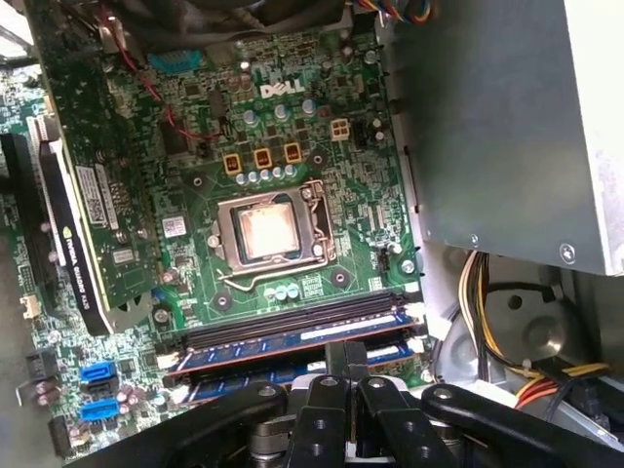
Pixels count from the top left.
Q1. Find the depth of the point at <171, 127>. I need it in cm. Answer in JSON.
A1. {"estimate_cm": 23.2}

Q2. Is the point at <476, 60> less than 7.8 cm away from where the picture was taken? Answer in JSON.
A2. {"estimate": false}

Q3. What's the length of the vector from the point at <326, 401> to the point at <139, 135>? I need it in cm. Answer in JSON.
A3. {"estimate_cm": 19.8}

